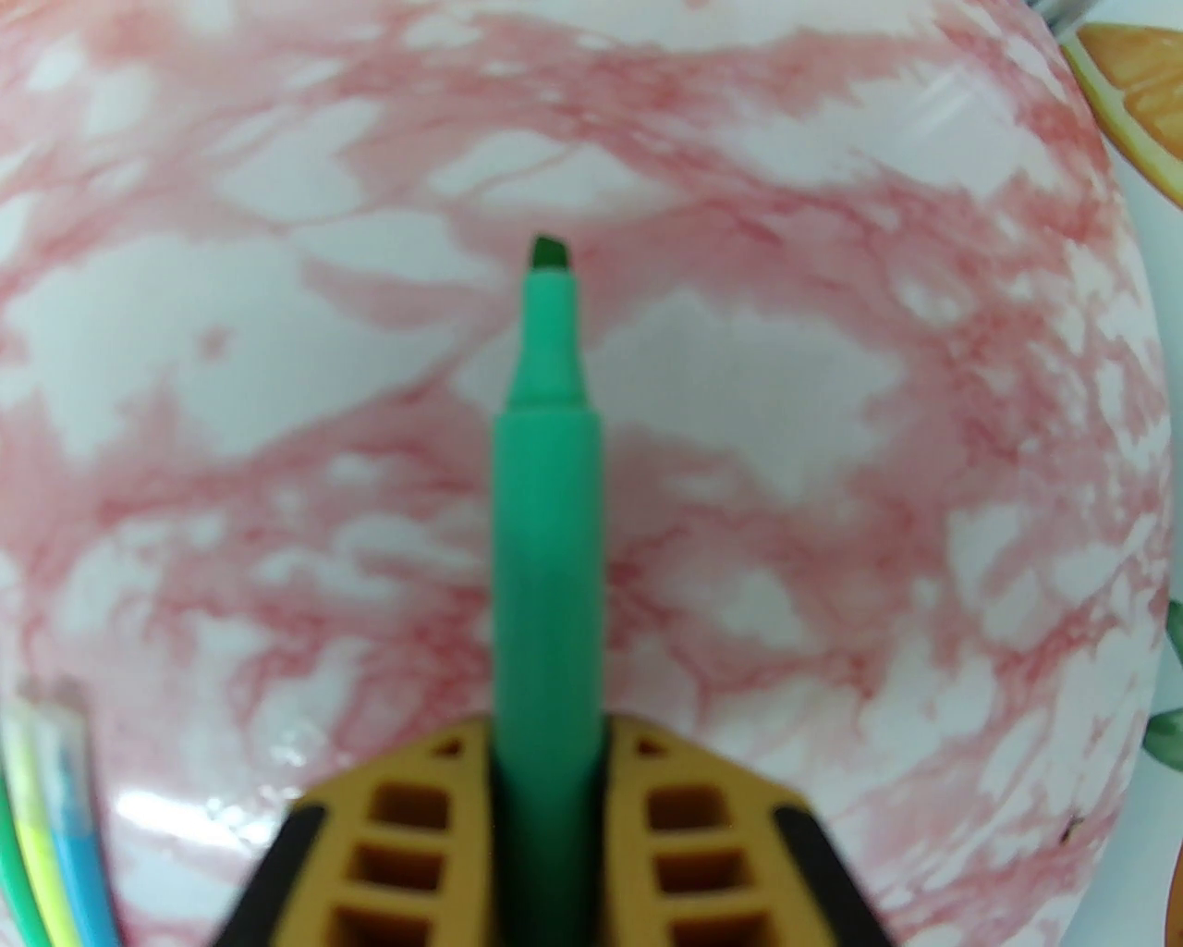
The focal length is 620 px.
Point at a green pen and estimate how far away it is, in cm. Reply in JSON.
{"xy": [546, 519], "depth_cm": 7.8}
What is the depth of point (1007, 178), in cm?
16.5
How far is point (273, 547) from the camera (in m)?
0.12
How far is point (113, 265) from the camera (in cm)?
12.1
